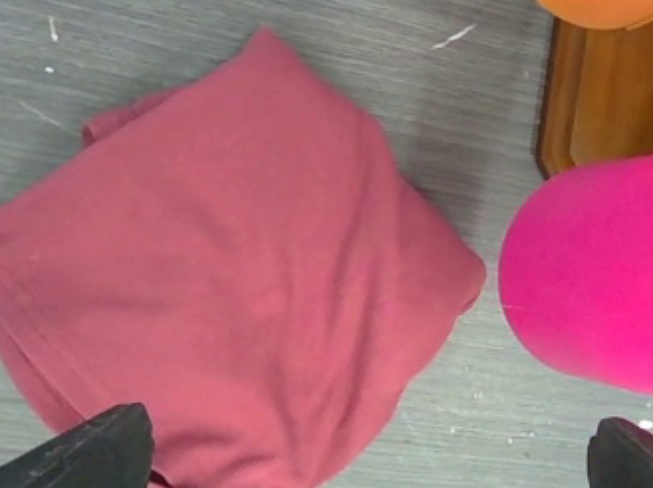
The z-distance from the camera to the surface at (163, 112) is 0.345 m.
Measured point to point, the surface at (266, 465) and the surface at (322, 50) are 0.200 m apart.
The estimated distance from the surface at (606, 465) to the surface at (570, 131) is 0.288 m.
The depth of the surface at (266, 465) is 0.365 m.
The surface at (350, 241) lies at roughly 0.368 m from the camera.
